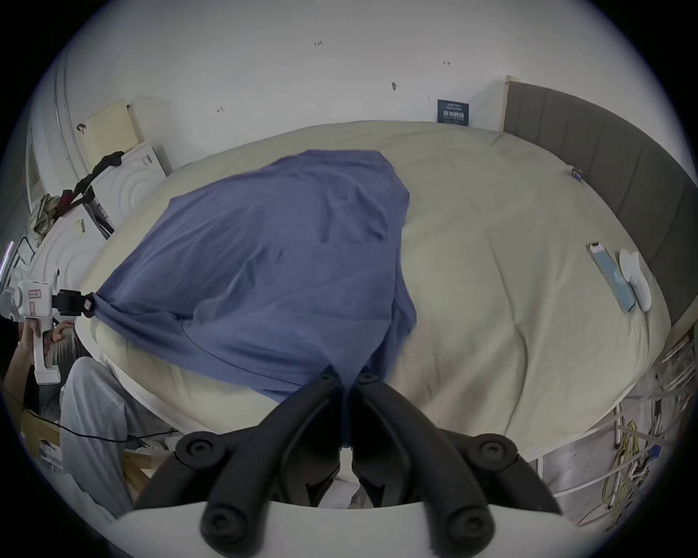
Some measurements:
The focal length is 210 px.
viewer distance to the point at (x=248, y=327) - 16.4 cm
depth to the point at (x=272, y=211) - 29.5 cm
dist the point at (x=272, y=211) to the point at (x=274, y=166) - 18.7 cm
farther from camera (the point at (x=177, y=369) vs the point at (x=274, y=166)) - the point at (x=274, y=166)
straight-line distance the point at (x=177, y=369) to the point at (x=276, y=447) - 21.4 cm
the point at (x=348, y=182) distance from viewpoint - 31.5 cm
